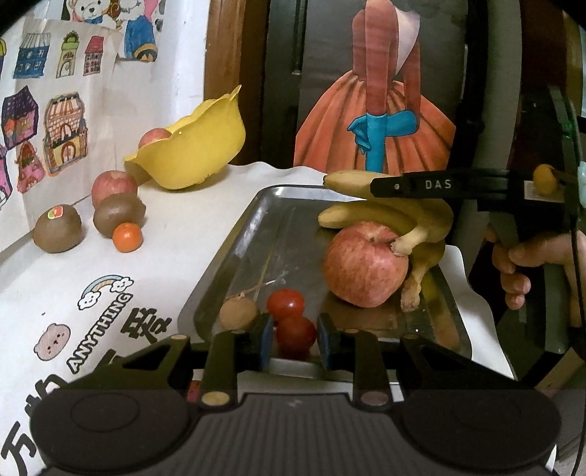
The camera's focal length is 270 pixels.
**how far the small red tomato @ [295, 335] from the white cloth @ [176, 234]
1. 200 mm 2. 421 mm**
1. 200 mm

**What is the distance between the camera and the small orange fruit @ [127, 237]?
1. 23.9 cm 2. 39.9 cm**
1. 23.9 cm

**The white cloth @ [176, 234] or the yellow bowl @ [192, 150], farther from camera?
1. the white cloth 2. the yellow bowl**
2. the yellow bowl

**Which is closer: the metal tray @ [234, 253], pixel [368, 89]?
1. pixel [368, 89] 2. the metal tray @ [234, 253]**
2. the metal tray @ [234, 253]

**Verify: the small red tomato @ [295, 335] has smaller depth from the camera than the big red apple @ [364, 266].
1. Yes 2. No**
1. Yes

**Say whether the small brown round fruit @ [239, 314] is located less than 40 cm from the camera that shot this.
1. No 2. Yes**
2. Yes

